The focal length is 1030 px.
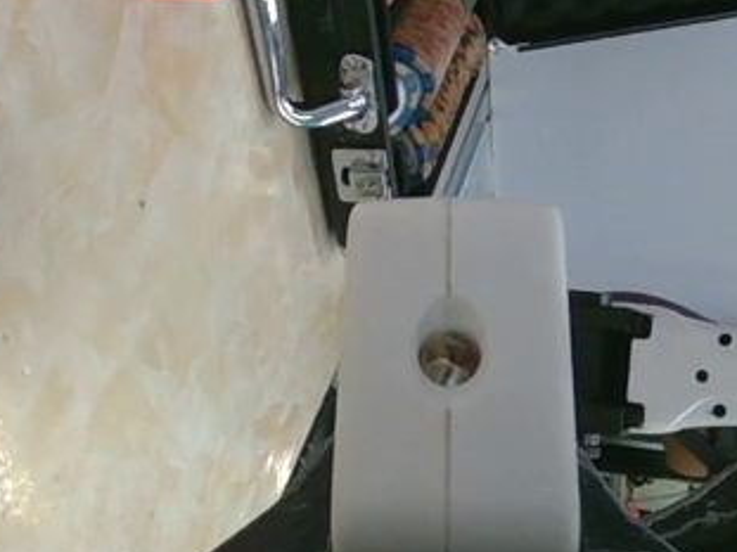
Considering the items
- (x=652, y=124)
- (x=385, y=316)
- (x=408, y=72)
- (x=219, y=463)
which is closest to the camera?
(x=385, y=316)

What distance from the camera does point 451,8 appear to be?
1.673ft

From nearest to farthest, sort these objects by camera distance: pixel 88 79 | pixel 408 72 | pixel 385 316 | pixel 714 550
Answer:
pixel 385 316, pixel 714 550, pixel 88 79, pixel 408 72

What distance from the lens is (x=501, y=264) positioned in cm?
9.5

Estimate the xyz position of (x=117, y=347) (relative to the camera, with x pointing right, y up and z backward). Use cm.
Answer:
(-7.6, -2.2, -32.0)

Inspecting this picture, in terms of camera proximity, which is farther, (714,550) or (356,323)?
(714,550)

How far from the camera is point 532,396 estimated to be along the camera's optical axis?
0.090 m

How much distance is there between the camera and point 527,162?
0.875 meters

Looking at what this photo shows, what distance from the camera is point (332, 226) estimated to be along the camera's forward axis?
0.495 m

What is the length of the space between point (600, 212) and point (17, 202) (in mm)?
687

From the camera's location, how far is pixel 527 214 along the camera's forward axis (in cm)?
9.7

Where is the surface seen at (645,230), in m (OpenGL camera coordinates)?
(0.245, 0.039, -0.886)

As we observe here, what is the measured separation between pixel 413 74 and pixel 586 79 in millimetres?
380

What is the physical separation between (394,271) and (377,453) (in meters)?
0.017

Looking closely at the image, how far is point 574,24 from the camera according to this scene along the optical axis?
653mm

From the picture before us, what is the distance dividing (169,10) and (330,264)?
0.641 ft

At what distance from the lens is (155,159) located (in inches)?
13.08

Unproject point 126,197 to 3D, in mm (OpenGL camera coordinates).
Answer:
(-72, 23, -317)

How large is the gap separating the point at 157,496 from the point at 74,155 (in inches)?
4.95

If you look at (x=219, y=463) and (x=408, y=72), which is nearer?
(x=219, y=463)

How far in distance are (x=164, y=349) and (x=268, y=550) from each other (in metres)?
0.261

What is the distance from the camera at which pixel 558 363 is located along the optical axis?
9.1 cm

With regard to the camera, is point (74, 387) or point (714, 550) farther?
point (74, 387)
